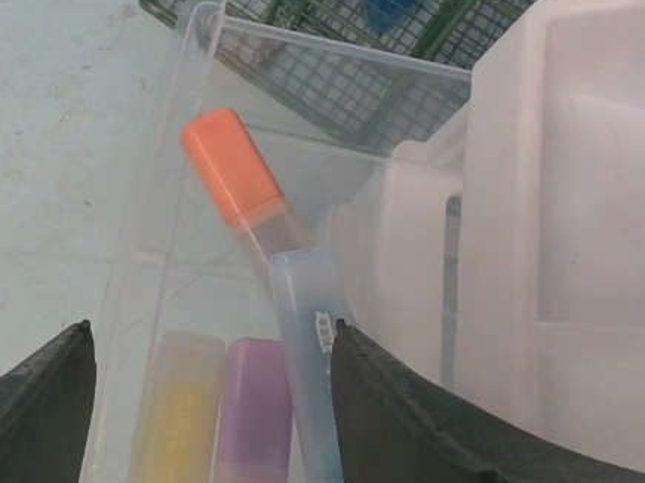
farther-by pixel 212,421 vs pixel 378,418 ... 0.093 m
farther-by pixel 251,197 vs pixel 498,474 ... 0.154 m
farther-by pixel 417,141 vs pixel 531,34 ... 0.074 m
range to pixel 567,160 ... 0.211 m
distance pixel 417,141 to pixel 378,418 ... 0.180 m
